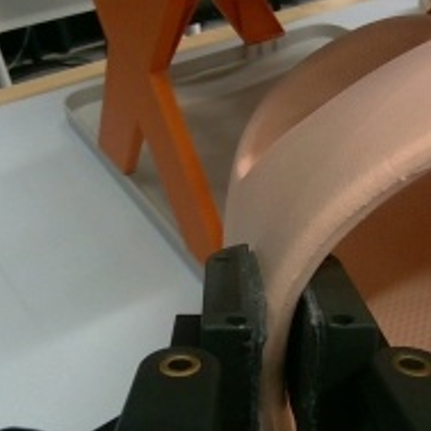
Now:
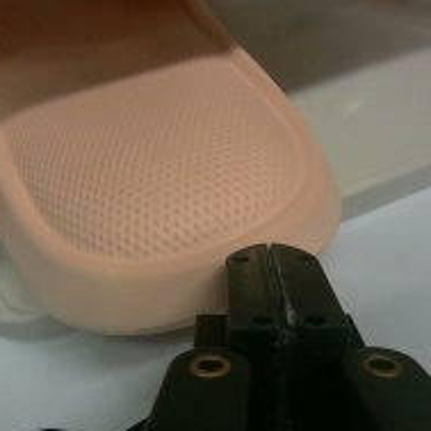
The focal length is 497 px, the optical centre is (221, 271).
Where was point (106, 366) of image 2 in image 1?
hidden
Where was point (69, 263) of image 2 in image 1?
hidden
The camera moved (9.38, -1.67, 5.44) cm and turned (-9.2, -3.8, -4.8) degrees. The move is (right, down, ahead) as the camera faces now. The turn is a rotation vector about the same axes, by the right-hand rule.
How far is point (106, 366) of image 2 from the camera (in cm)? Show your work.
Same point in image 1: hidden, so can't triangulate
Estimated depth: about 13.4 cm
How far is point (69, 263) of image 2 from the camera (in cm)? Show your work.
Same point in image 1: hidden, so can't triangulate
Estimated depth: about 11.5 cm
